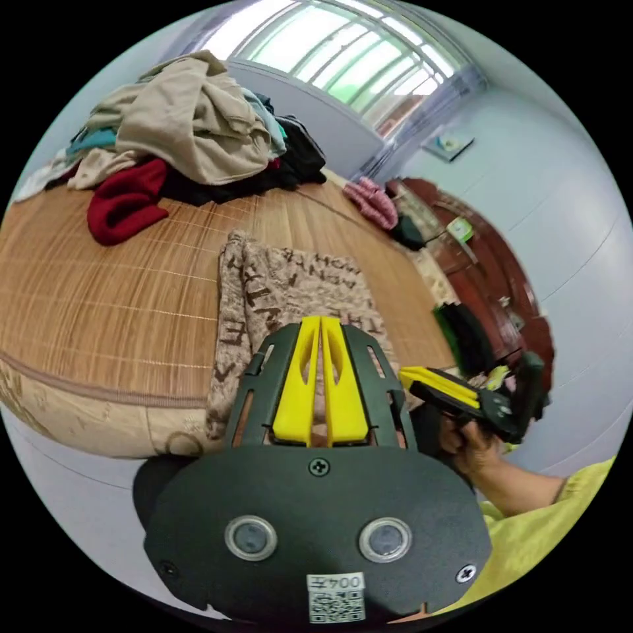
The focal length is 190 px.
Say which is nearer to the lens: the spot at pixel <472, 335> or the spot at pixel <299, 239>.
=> the spot at pixel <299, 239>
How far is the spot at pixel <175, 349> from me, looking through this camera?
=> roughly 24.1 cm
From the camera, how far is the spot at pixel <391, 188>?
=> roughly 191.0 cm
